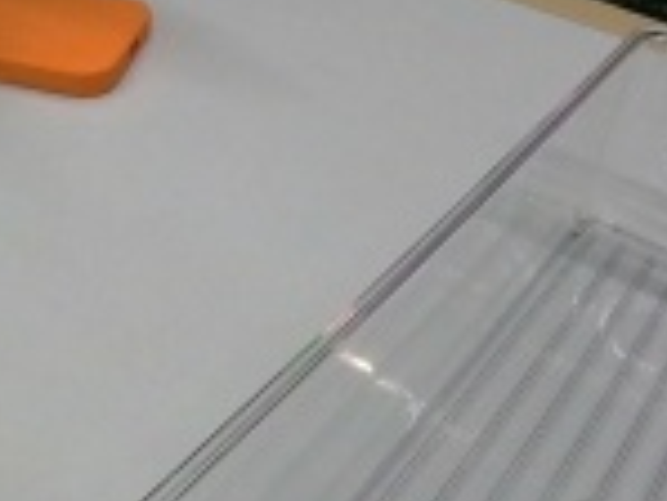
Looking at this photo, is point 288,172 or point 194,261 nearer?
point 194,261

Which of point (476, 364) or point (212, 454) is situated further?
point (476, 364)

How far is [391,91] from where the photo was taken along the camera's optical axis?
1.326 feet

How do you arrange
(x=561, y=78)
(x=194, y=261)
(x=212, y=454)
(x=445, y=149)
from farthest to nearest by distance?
(x=561, y=78) > (x=445, y=149) > (x=194, y=261) > (x=212, y=454)

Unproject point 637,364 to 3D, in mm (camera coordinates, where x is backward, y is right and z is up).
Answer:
(-292, 86, -32)

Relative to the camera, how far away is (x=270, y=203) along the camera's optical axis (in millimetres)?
329

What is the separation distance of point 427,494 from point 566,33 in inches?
11.70

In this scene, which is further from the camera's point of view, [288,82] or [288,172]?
[288,82]

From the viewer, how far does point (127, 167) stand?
0.331 meters

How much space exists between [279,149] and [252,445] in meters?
0.212

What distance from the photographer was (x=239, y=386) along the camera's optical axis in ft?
0.859

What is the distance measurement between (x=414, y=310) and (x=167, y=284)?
73 millimetres

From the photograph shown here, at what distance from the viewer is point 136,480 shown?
233 millimetres

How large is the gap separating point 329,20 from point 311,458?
10.20 inches

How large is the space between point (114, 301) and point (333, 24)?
8.43 inches

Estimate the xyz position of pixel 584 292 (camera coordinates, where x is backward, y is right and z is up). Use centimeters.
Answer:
(-31.6, 7.7, -1.3)

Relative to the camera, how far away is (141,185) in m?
0.325

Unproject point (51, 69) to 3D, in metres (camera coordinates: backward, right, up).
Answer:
(-0.358, -0.108, 0.069)

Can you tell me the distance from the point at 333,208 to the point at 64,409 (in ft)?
0.406

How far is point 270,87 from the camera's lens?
0.392 metres

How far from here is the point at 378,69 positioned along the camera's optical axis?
417mm

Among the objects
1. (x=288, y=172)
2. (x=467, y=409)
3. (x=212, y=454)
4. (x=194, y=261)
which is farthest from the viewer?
(x=288, y=172)

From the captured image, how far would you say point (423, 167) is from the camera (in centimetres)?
36.0
